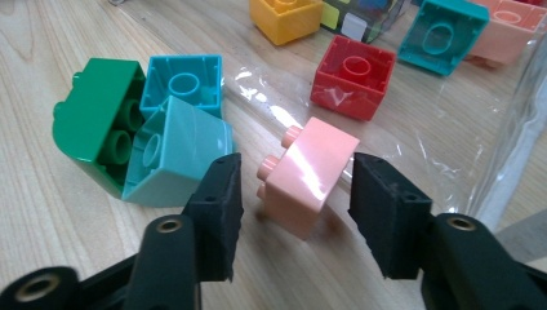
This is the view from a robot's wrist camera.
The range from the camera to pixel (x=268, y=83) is 6.0 inches.
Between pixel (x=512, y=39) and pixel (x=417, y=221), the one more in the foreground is pixel (x=417, y=221).
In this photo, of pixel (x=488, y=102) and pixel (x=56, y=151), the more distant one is pixel (x=488, y=102).
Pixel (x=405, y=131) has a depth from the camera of 5.5 inches.
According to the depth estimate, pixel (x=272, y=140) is 5.3 inches from the camera.
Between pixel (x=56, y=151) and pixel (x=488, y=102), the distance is 8.6 inches.
